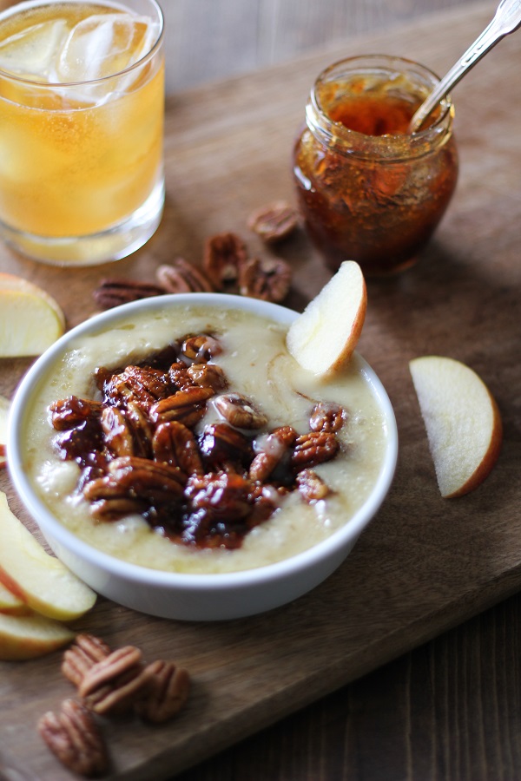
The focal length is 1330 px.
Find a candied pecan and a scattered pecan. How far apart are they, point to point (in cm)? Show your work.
Candied pecan: at (147, 479), depth: about 49.4 cm
Scattered pecan: at (115, 681), depth: about 48.8 cm
Gap in the image plane: about 7.5 cm
Depth gap = 49.4 - 48.8 = 0.6 cm
Distance = sqrt(gap in the image plane^2 + depth gap^2) = sqrt(7.5^2 + 0.6^2) = 7.5 cm
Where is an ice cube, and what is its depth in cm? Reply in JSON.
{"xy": [104, 46], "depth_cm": 60.4}
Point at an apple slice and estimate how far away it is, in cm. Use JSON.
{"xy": [458, 423], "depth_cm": 58.6}
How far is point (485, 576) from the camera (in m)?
0.537
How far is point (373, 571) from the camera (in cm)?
53.7
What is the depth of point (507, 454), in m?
0.586
